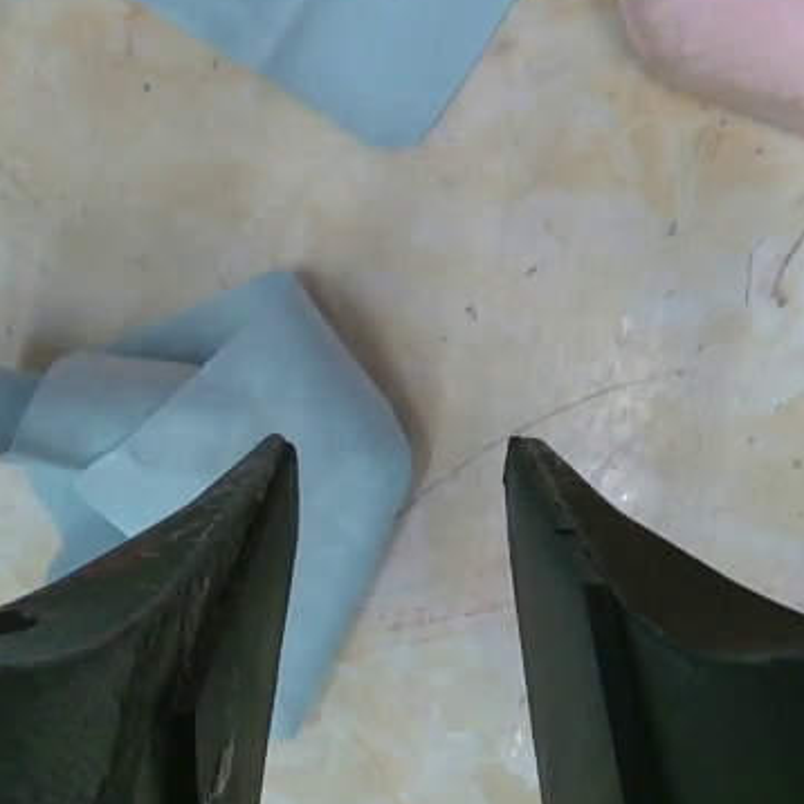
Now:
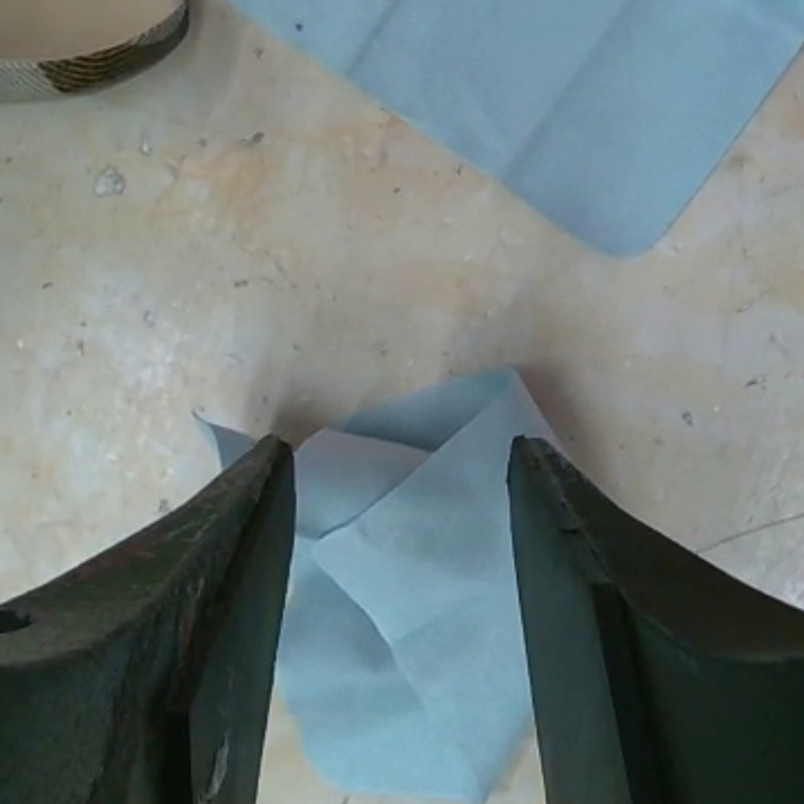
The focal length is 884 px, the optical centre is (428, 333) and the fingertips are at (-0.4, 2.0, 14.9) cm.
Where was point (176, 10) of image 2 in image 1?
out of view
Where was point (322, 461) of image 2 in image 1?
[81, 386]
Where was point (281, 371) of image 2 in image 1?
[27, 297]
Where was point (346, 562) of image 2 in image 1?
[118, 491]
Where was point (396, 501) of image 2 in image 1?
[168, 420]
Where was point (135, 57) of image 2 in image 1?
out of view
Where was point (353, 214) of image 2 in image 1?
[98, 116]
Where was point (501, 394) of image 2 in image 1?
[280, 301]
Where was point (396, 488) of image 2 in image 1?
[164, 406]
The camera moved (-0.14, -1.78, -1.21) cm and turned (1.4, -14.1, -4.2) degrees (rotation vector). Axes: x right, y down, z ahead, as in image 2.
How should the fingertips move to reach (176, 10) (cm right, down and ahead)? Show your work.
Same point in image 1: out of view, so can't triangulate
Depth ≈ 21.3 cm
Right of the camera = (x - centre x) · depth / focal length = (176 - 428) · 21.3 / 884 = -6.1 cm
Down from the camera = (y - centre y) · depth / focal length = (10 - 333) · 21.3 / 884 = -7.8 cm
Offset = (right, down, depth) - fingertips = (-6.1, -7.8, 21.3) - (-0.4, 2.0, 14.9) = (-5.7, -9.8, 6.4) cm
Between the fingers? no
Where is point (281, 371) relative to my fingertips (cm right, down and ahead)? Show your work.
Same point in image 1: (27, 297)
Lens distortion: small
With the camera's turn undone = (27, 297) rotated by (-1.4, 14.1, 4.2) degrees = (270, 301)
Shift in y = 301 - 371 = -70 px
Pixels from centre = 301 - 333 = -32 px
Depth = (focal length · move down - pixels from centre · move ahead) / shift = (884 · (-1.78) - (-32) · (-1.21)) / (-70) = (-1573.52 - 38.72) / (-70) = -1612.24 / (-70) = 23.0 cm
Right of the camera = (x - centre x) · depth / focal length = (281 - 428) · 23.0 / 884 = -3.8 cm
Down from the camera = (y - centre y) · depth / focal length = (371 - 333) · 23.0 / 884 = 1.0 cm
Offset = (right, down, depth) - fingertips = (-3.8, 1.0, 23.0) - (-0.4, 2.0, 14.9) = (-3.4, -1.0, 8.1) cm
Between the fingers? no
